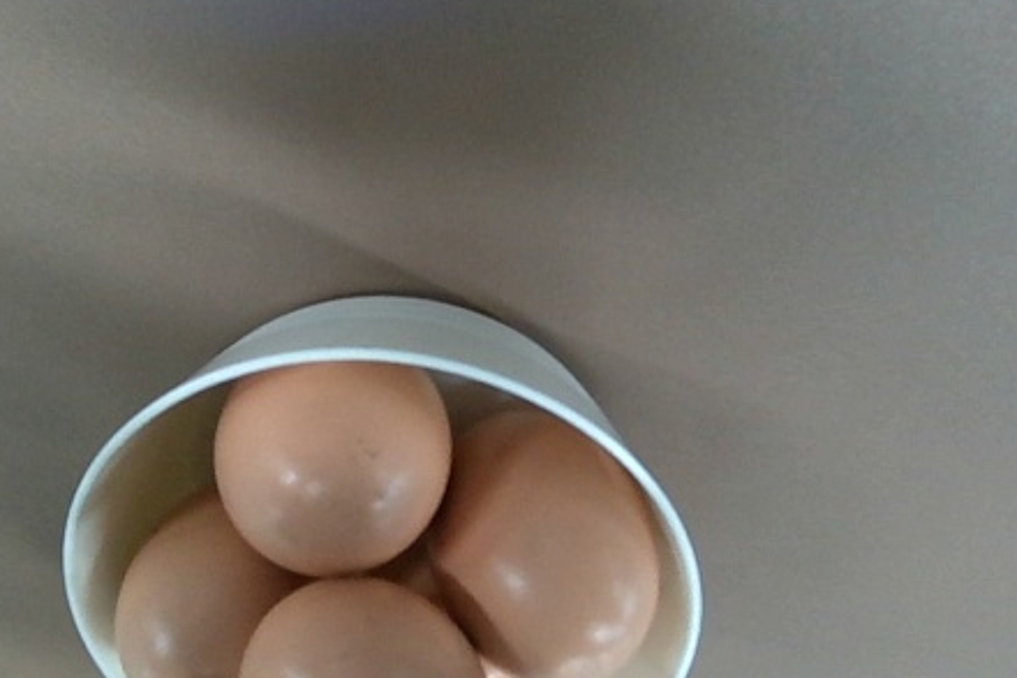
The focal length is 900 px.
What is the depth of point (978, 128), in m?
0.15
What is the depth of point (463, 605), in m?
0.16
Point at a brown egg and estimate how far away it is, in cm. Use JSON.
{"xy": [331, 450], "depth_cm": 14.2}
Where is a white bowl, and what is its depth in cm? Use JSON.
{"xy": [486, 364], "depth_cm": 14.5}
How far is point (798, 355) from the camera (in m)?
0.18
